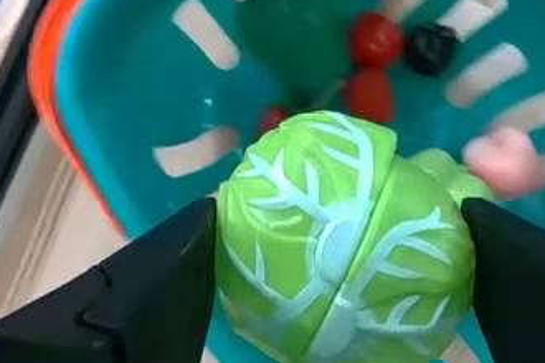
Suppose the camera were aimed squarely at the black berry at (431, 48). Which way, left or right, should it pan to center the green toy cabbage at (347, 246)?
left
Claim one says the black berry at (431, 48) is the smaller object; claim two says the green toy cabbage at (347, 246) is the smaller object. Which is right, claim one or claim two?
claim one
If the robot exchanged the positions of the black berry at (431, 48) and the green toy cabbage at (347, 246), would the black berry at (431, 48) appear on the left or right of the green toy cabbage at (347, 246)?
left
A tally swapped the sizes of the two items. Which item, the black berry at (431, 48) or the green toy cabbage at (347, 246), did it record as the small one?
the green toy cabbage
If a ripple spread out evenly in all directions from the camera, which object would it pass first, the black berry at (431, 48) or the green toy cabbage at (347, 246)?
the green toy cabbage
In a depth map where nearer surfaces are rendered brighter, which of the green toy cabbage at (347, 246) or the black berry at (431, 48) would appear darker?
the black berry
